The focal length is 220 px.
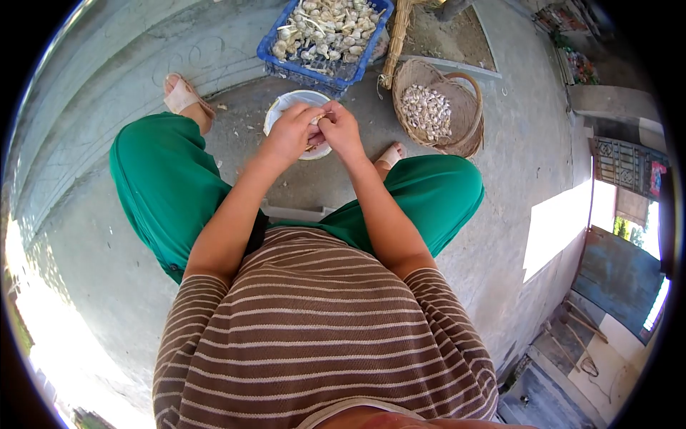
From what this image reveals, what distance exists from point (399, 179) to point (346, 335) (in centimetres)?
36.4

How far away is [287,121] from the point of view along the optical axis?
312 millimetres

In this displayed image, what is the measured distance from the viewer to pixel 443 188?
1.272 ft

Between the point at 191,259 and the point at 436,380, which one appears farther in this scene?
the point at 191,259

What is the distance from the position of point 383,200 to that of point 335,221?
130 mm

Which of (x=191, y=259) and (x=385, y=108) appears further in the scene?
(x=385, y=108)

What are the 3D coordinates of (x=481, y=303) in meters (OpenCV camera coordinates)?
(1.123, 0.622, 1.381)

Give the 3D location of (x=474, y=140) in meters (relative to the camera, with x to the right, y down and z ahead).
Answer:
(0.582, -0.358, 0.764)

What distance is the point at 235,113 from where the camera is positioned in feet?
2.189

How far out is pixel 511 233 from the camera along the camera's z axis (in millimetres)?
1184

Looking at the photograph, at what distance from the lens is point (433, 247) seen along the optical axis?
43.1 cm

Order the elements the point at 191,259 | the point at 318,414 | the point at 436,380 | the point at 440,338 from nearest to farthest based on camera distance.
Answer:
the point at 318,414
the point at 436,380
the point at 440,338
the point at 191,259

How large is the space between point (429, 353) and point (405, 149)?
31.15 inches

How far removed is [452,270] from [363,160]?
100.5 cm

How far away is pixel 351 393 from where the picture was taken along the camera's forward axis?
0.162 meters

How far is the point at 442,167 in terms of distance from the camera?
39.3 cm

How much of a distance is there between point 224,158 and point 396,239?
0.669 m

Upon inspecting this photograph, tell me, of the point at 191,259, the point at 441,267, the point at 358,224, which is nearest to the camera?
the point at 191,259

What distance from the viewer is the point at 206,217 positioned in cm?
32.1

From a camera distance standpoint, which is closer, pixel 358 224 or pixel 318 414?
pixel 318 414

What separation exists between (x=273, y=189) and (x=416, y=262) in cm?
58.2

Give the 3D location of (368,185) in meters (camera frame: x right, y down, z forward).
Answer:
(0.052, -0.064, 0.371)

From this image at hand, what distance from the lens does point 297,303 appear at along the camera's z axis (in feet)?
0.683
